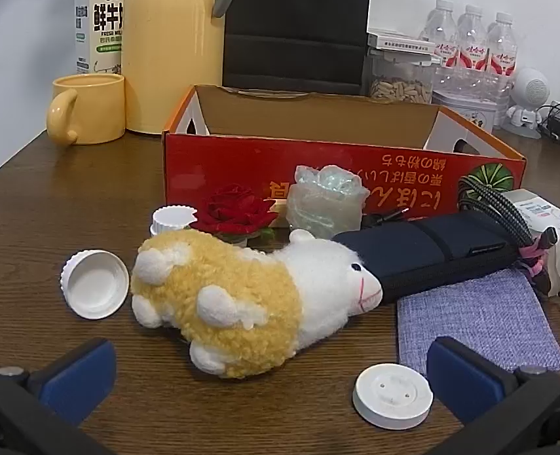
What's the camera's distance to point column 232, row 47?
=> 71.8 centimeters
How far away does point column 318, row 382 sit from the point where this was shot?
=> 24.7 centimeters
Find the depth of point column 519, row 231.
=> 32.2 centimeters
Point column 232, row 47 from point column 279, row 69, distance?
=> 8.1 centimeters
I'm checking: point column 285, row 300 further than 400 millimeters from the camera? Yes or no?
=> no
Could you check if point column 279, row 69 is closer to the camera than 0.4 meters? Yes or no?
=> no
